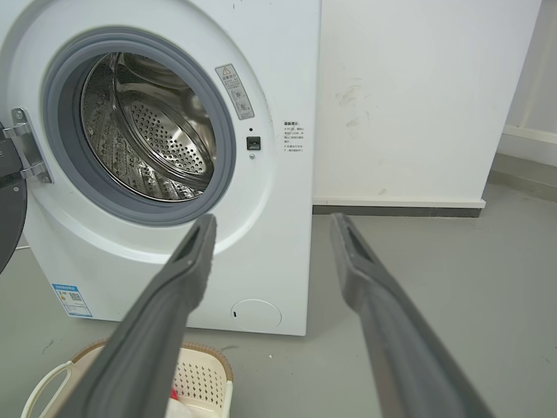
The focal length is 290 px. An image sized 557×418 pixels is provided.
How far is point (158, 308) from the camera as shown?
0.238ft

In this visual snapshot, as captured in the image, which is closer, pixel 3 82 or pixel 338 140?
pixel 3 82

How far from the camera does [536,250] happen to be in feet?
3.172

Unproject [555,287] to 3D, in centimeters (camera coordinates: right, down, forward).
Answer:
(79.1, 22.4, 83.1)

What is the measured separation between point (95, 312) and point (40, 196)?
1.064 feet

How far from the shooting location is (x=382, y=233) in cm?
107.4

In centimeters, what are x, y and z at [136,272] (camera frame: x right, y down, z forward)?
(-30.8, 13.7, 61.5)

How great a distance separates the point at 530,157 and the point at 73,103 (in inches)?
72.99

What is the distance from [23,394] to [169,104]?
77.5 centimetres

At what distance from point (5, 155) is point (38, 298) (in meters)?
0.570

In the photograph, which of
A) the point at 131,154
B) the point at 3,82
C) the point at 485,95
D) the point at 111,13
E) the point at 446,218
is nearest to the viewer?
the point at 111,13

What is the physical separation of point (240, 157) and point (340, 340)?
0.508 metres

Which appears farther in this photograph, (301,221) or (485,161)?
(485,161)

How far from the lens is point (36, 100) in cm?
46.5

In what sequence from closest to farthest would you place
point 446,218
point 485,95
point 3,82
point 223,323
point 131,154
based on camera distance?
point 3,82, point 223,323, point 131,154, point 485,95, point 446,218

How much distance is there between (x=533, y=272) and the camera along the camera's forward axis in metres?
0.884

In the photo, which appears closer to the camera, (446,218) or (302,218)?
(302,218)

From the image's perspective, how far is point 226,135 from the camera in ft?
1.526

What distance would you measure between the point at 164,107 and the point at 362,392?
865 millimetres

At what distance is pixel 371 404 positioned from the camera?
0.565 meters

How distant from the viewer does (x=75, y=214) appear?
1.883 ft

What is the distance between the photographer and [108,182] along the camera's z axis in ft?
1.939

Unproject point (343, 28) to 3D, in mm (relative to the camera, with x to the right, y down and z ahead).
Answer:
(192, -538, 857)
